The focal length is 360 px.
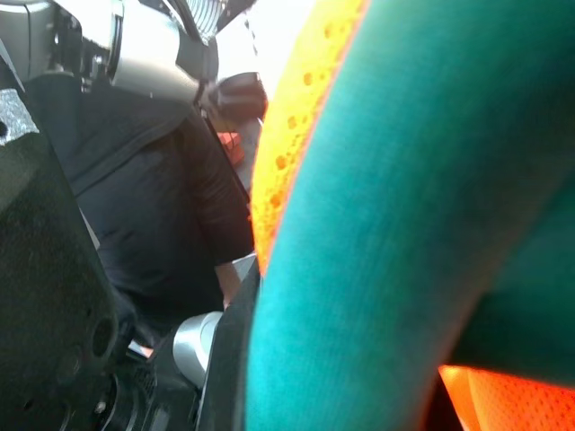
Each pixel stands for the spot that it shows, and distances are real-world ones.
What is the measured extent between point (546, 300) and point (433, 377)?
0.080ft

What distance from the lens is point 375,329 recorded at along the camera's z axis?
0.060m

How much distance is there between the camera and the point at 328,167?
60 millimetres

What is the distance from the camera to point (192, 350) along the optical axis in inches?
13.10

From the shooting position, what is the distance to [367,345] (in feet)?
0.199

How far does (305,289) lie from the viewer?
0.208 feet

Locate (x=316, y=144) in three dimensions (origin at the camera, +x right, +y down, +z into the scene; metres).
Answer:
(0.006, -0.012, 0.062)

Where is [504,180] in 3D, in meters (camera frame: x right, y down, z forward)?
(0.034, -0.005, 0.055)

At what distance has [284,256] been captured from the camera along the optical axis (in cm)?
6.6

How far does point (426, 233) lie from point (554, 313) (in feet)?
0.094

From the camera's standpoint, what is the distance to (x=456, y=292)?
0.061 meters

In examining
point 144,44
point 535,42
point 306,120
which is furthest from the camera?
point 144,44

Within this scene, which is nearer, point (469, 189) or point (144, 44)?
point (469, 189)

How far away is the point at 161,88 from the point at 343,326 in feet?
1.034

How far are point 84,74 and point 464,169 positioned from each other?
0.286 meters

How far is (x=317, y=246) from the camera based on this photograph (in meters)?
0.061

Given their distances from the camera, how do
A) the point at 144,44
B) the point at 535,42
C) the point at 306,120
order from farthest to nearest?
the point at 144,44 > the point at 306,120 > the point at 535,42

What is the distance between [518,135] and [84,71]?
29.0 cm

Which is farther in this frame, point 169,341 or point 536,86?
point 169,341

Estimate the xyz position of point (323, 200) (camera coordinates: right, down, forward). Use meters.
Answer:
(0.007, -0.002, 0.060)

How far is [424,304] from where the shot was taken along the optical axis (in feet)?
0.199

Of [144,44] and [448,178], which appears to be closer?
[448,178]

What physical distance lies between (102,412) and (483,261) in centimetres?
25.1
